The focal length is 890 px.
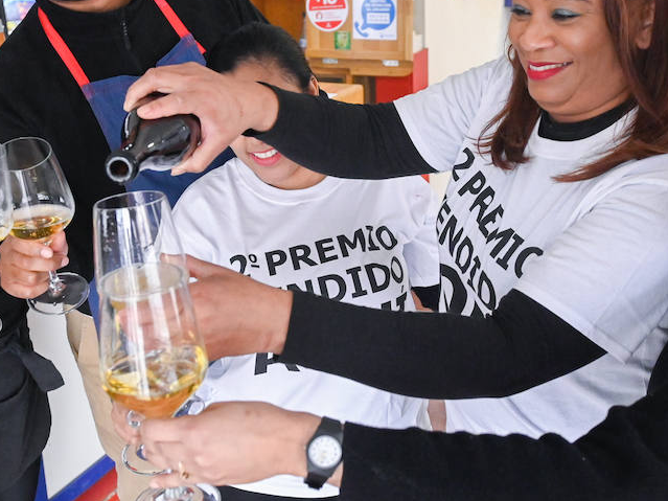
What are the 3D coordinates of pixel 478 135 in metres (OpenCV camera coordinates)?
(0.23, -0.18, 1.40)

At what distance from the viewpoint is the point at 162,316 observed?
87 centimetres

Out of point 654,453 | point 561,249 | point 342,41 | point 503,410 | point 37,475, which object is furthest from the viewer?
point 342,41

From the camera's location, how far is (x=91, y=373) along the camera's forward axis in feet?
6.57

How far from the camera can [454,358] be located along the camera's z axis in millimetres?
1024

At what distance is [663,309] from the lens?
113 cm

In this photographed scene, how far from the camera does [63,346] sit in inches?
88.3

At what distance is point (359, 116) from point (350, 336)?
1.81 feet

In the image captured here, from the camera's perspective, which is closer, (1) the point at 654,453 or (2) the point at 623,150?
(1) the point at 654,453

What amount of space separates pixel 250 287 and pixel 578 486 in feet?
1.30

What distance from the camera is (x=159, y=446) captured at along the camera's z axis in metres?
0.85

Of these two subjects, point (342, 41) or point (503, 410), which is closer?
point (503, 410)

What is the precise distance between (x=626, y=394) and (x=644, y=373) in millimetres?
37

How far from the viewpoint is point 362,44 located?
4.06m

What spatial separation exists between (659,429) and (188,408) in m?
0.76

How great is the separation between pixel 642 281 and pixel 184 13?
4.03 feet

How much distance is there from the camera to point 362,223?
1.59 meters

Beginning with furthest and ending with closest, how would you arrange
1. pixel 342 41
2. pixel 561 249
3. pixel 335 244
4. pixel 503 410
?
pixel 342 41 > pixel 335 244 > pixel 503 410 > pixel 561 249

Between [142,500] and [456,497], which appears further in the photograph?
[142,500]

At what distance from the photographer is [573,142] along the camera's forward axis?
1.21 metres

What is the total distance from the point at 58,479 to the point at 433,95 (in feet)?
4.84

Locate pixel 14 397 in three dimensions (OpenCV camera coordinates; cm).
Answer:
(-60, 28, 168)

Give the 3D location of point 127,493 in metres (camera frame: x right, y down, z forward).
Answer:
(-0.47, 0.55, 2.05)
